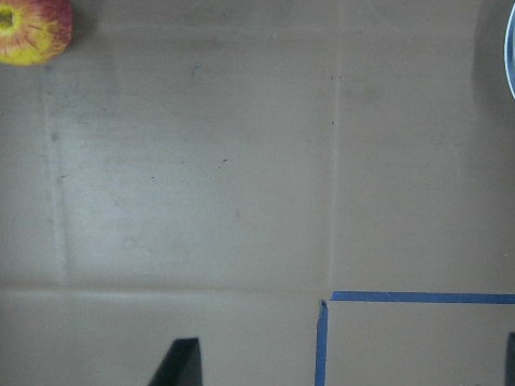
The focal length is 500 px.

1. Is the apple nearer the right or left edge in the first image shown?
left
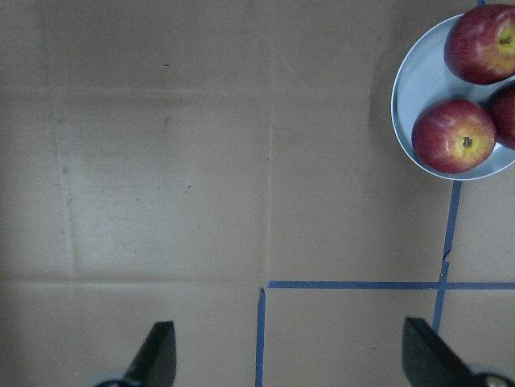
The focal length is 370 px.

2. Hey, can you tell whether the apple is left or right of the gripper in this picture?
right
